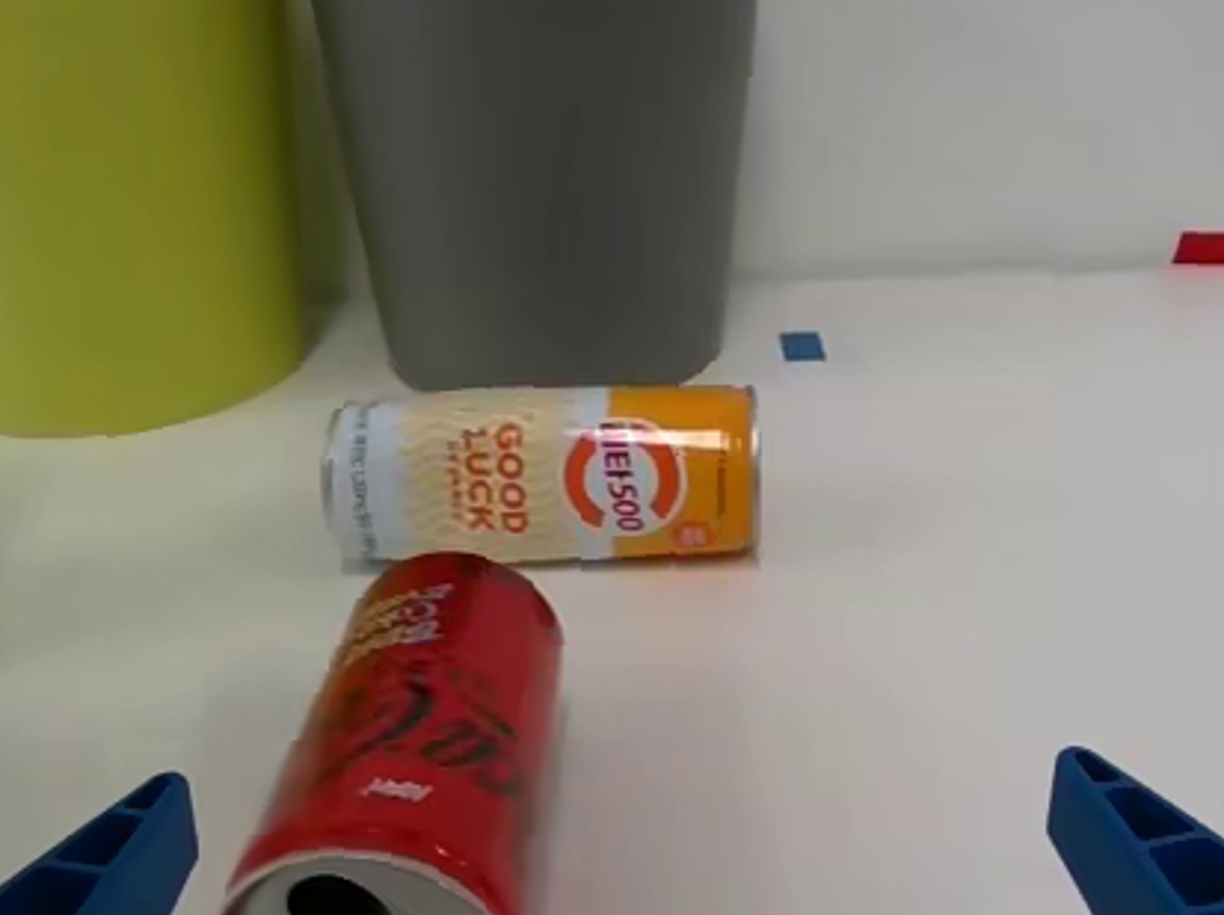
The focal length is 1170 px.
2 centimetres wide hole, the orange-and-silver can at (665, 472) pass or not
Yes or no? -> no
Tell me how long the orange-and-silver can at (665, 472) is, end to end. I need it in cm. -> 13.0 centimetres
Is the gray bin at (537, 63) farther from the camera than the orange-and-silver can at (665, 472), or is it the other way around? -> the gray bin
